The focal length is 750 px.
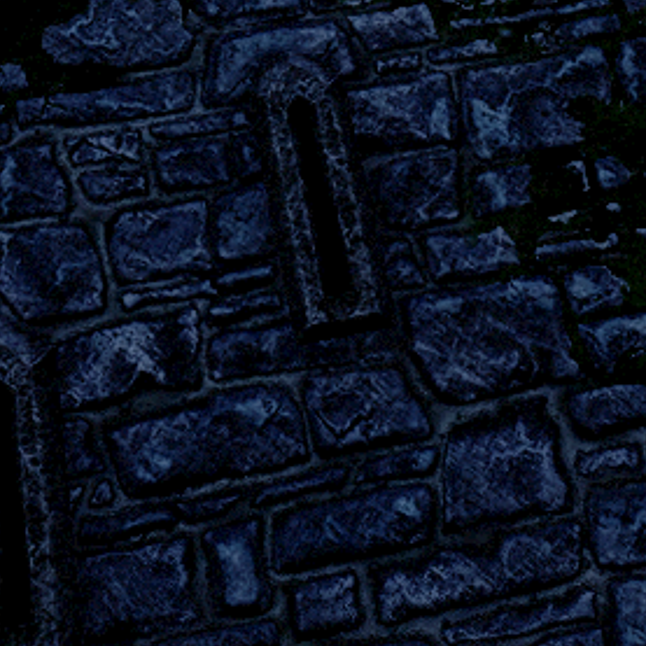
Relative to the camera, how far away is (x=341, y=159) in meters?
5.27

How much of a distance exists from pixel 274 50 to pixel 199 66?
58 centimetres

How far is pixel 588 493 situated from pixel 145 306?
319 centimetres

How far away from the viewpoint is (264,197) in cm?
533

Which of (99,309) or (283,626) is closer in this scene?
(283,626)

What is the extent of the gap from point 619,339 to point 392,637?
96.1 inches

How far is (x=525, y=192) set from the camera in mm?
5314

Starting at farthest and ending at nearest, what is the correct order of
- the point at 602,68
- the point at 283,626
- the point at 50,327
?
the point at 602,68 → the point at 50,327 → the point at 283,626

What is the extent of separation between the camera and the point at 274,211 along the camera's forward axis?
528 cm

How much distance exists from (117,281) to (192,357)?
77 centimetres

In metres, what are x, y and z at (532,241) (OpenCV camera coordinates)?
(1.48, -0.59, 5.24)

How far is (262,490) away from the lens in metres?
4.91

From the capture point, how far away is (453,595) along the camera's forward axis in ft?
15.6

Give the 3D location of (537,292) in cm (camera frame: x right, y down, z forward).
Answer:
(148, -22, 516)

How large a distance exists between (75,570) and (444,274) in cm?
309

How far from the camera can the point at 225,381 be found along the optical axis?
5062mm

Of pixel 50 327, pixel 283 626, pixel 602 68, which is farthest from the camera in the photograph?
pixel 602 68

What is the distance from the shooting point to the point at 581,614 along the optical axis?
4.73 m

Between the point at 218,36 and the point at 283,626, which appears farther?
the point at 218,36

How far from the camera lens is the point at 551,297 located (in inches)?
203

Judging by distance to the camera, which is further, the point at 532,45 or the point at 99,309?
the point at 532,45

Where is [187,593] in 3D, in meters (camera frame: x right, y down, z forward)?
(-0.85, 1.68, 4.79)

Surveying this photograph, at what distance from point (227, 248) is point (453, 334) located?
5.54ft
